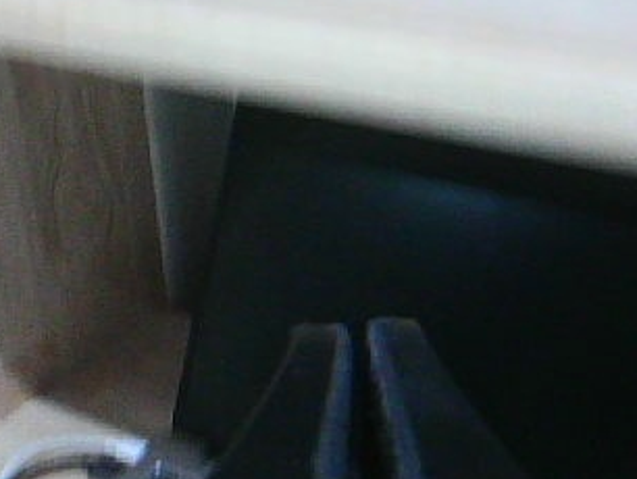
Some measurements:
Operator: Estimate the true distance between the surface at (x=238, y=405) and the surface at (x=5, y=221).
Robot: about 18.1 centimetres
Operator: Estimate, in the real 3D scene, the distance from the surface at (x=86, y=15) to the surface at (x=375, y=278).
Robot: about 29.6 centimetres
Operator: is the camera less than 50 centimetres away from the surface at (x=390, y=86)
Write 1 for yes and 0 for no.
Robot: 1
